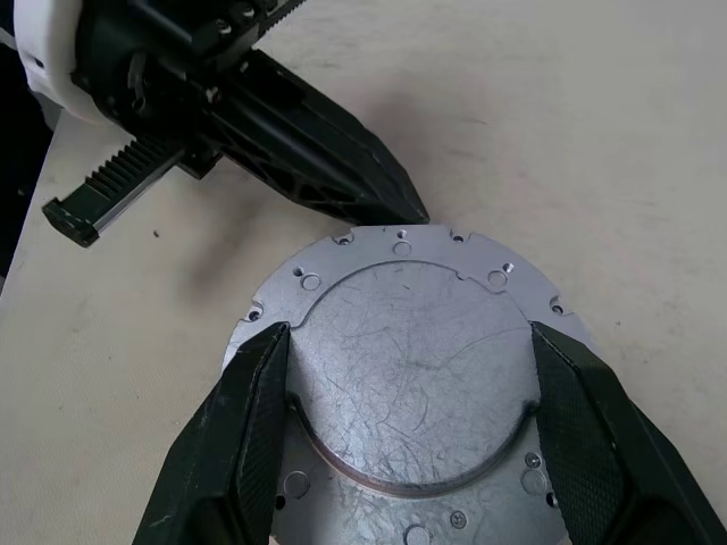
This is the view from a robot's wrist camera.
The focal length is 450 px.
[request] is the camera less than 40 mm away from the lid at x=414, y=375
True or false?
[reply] false
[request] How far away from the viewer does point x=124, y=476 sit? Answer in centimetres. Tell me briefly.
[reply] In camera coordinates, point x=124, y=476 has a depth of 12.8 cm.
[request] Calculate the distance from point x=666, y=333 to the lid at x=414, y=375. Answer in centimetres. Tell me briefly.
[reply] A string stretched from point x=666, y=333 to the lid at x=414, y=375 would measure 10.0 cm.
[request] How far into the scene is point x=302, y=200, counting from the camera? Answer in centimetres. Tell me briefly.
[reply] The z-distance from the camera to point x=302, y=200 is 14.0 cm.
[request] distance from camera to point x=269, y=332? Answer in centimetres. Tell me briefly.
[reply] Point x=269, y=332 has a depth from the camera of 10.0 cm.
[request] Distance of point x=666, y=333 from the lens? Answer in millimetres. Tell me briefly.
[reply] Measured from the camera, point x=666, y=333 is 145 mm away.
